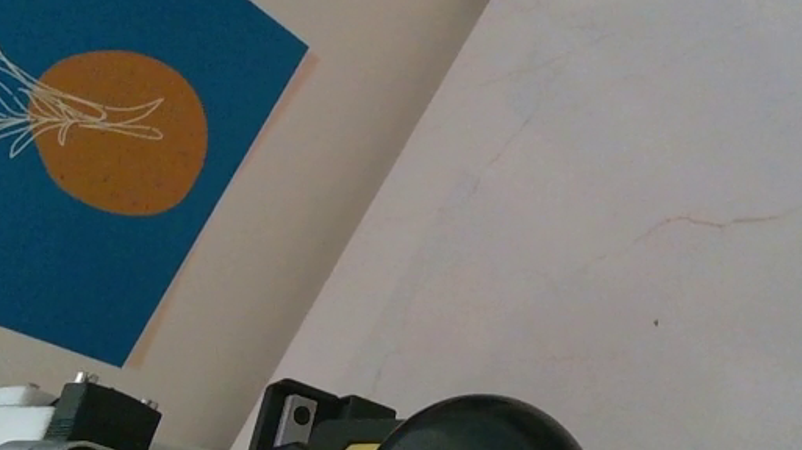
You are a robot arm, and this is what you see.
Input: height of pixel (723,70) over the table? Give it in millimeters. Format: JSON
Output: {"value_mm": 0}
